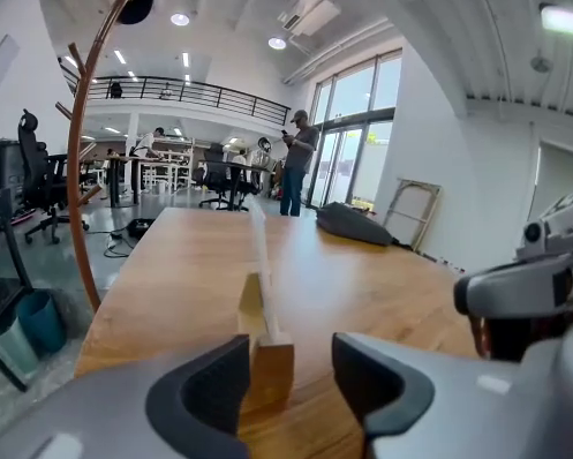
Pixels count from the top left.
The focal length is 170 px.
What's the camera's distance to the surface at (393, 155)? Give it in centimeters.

276.6

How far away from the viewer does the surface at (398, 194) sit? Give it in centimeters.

263.9

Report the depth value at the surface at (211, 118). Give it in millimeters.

4870

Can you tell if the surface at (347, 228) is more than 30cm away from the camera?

Yes

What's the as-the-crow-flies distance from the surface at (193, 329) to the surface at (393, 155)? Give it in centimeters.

361.5

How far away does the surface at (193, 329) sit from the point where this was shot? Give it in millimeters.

152

